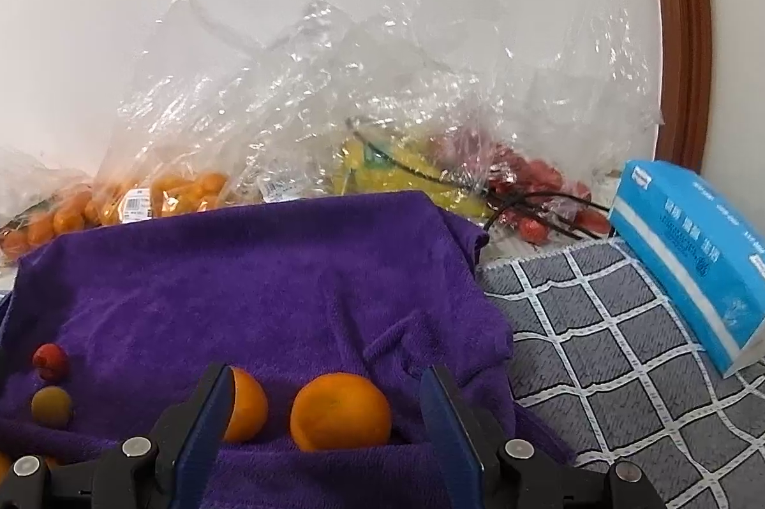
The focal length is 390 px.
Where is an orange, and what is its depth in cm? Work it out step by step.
Position in the image: (339, 411)
Endpoints: (290, 414), (390, 407)
Apparent size = sqrt((390 - 290)^2 + (414 - 407)^2) = 100 px
Real size ≈ 3.9 cm
Distance = focal length * real size / apparent size = 390 * 3.9 / 100 = 15.2 cm
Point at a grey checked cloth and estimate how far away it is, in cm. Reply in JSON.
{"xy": [605, 362], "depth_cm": 17.0}
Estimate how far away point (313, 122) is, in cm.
33.0
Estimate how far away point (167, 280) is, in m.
0.283
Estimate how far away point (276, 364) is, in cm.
20.4
